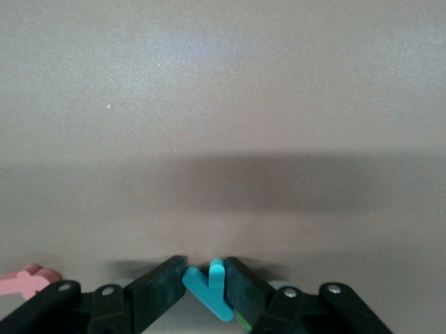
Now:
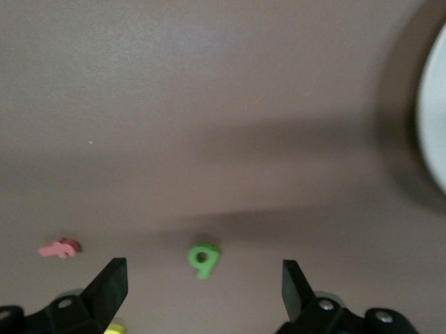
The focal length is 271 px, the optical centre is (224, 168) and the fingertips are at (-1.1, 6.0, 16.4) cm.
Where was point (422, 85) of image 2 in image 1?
out of view
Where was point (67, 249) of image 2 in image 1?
[39, 285]
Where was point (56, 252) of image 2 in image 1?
[20, 290]
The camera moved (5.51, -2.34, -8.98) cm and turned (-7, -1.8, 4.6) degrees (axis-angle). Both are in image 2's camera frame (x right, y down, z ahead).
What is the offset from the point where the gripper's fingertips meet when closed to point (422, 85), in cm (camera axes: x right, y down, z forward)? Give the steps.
In image 1: out of view, so can't triangulate
Depth by eye ≈ 17.2 cm
Right of the camera = (x - centre x) * depth / focal length = (422 - 224) * 17.2 / 271 = 12.6 cm
Down from the camera = (y - centre y) * depth / focal length = (85 - 168) * 17.2 / 271 = -5.3 cm
From the fingertips = (right, down, depth) - fingertips = (12.6, -5.3, 17.2) - (-1.1, 6.0, 16.4) = (13.7, -11.3, 0.8) cm
If I closed now, would that point be between the fingertips? no
